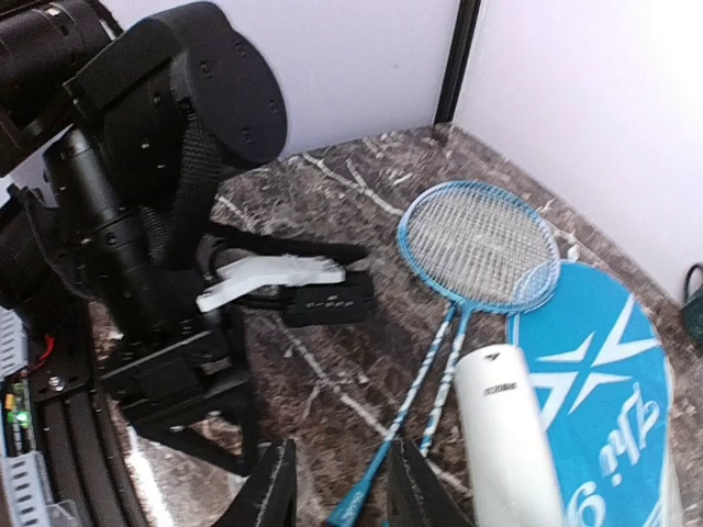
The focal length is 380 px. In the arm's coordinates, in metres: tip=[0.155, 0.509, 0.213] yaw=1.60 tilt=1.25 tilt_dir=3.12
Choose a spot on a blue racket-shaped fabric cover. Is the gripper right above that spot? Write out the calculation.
Blue racket-shaped fabric cover: at (591, 346)
Where the gripper would land: (306, 525)
Gap right in the image ~ 0.299 m
Gap up in the image ~ 0.153 m
Image right, in the arm's axes = (cos(yaw), sin(yaw)) = (cos(1.60), sin(1.60)) = (-0.029, 1.000)
Image up, in the arm's axes = (-sin(yaw), cos(yaw)) = (-1.000, -0.029)
Move = gap right * image right + gap up * image up = 0.299 * (-0.029, 1.000) + 0.153 * (-1.000, -0.029) = (-0.162, 0.295) m
Goal = tip + move = (0.155, 0.509) + (-0.162, 0.295) = (-0.007, 0.804) m
Distance to move = sqrt((-0.162)**2 + 0.295**2) = 0.337 m
Lined up (within 0.02 m)? 0.337 >= 0.02, so no
